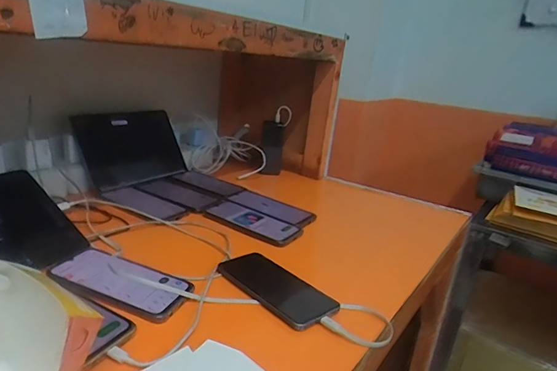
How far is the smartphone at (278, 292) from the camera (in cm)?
52.7
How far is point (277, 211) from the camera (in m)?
0.80
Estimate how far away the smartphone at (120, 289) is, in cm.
50.2
